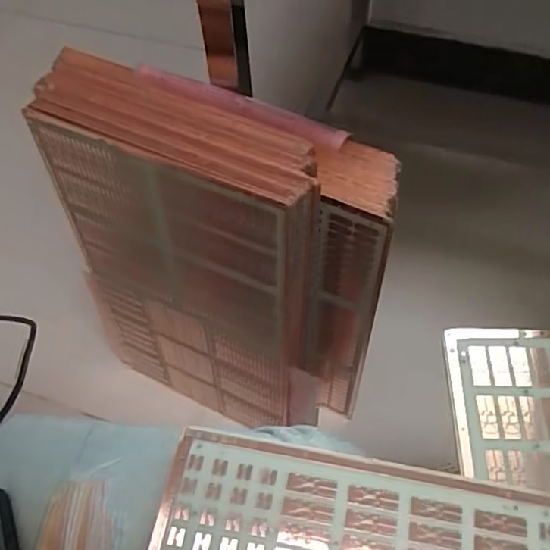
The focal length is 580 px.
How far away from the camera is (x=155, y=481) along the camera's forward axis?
0.30m

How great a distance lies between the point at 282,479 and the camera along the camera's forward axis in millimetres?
287

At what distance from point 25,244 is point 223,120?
911mm

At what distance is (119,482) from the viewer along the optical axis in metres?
0.31

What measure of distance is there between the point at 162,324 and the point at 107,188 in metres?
0.21

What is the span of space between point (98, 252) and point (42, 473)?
307mm

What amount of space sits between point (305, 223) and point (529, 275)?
0.56 metres

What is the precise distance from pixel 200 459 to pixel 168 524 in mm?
33

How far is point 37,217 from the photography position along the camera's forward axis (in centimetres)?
119.7

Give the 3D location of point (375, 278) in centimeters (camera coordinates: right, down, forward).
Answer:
(9.2, 0.3, 53.3)

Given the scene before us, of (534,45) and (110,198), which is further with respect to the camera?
(534,45)

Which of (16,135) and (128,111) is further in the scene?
(16,135)

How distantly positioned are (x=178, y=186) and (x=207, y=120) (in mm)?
56

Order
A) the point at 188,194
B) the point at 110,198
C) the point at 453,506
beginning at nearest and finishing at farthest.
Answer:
the point at 453,506, the point at 188,194, the point at 110,198

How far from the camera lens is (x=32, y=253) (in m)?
1.22

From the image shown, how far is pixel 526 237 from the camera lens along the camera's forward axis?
0.86 meters

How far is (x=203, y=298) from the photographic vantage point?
567 mm

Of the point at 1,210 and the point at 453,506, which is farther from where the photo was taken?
the point at 1,210

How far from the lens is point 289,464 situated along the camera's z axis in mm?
291

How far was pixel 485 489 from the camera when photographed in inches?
11.13

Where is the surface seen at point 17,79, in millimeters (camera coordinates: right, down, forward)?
(-466, -353, 1047)

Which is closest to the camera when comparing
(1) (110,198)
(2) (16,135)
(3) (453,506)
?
(3) (453,506)

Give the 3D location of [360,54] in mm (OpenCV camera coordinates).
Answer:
(163, -416, 1095)
